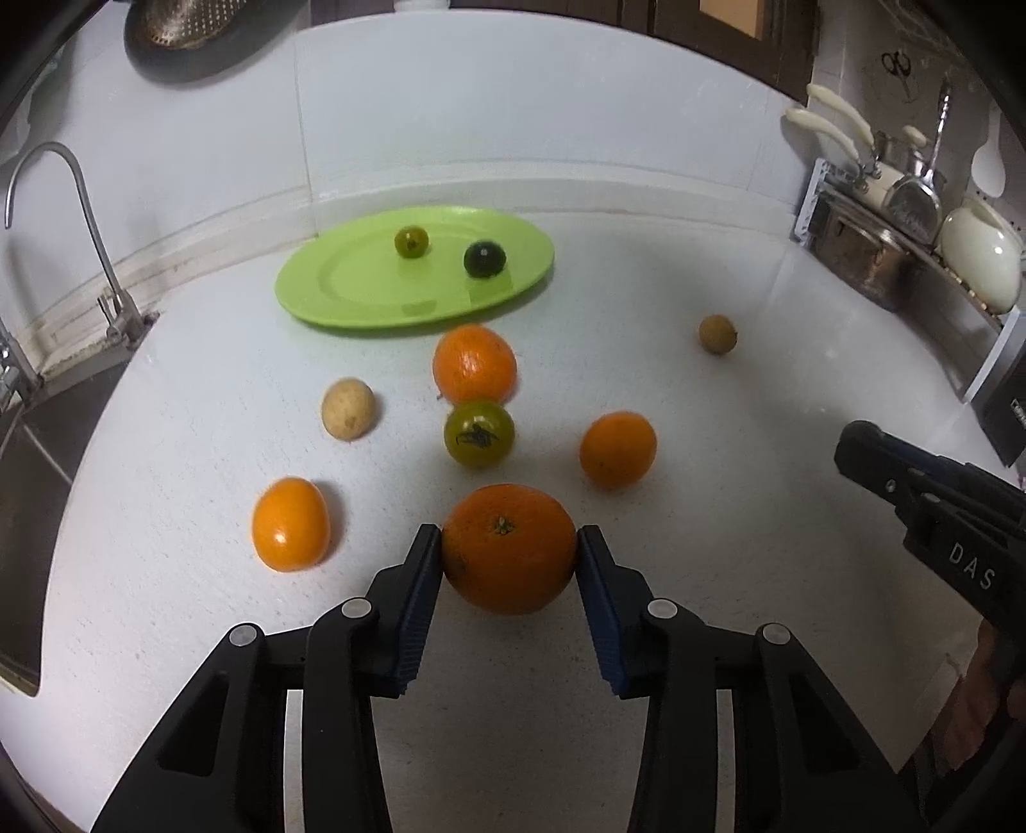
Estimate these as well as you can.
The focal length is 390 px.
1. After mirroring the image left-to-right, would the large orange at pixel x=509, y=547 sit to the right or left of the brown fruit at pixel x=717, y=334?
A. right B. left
A.
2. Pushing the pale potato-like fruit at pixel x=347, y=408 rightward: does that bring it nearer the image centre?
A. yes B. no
A.
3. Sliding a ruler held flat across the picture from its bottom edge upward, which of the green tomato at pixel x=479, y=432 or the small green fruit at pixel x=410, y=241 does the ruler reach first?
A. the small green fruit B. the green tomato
B.
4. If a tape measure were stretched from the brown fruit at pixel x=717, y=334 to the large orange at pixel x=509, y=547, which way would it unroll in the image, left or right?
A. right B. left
B.
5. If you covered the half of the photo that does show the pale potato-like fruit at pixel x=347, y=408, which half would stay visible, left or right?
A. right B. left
A.
